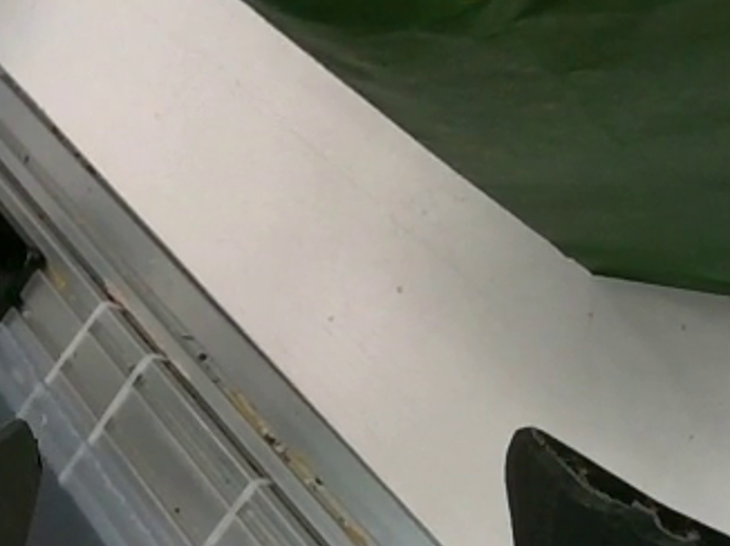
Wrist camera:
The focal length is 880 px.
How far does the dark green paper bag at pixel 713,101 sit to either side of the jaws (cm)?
right 7.5 cm
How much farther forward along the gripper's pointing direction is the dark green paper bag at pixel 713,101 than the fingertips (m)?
0.045 m
